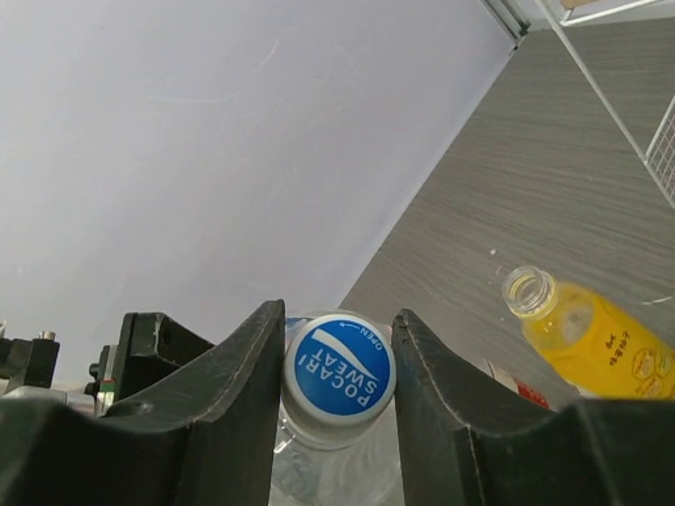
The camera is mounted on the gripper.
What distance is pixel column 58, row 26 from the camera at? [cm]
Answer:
Around 62.4 cm.
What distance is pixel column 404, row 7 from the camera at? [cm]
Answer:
Around 78.3 cm.
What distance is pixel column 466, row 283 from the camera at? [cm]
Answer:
Around 63.3 cm.
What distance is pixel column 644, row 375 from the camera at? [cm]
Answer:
Around 31.9 cm.
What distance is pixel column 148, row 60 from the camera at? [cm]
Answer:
Around 67.4 cm.
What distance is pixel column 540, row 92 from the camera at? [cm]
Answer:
Around 70.7 cm.
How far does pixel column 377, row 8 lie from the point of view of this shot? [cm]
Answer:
It's 76.7 cm away.
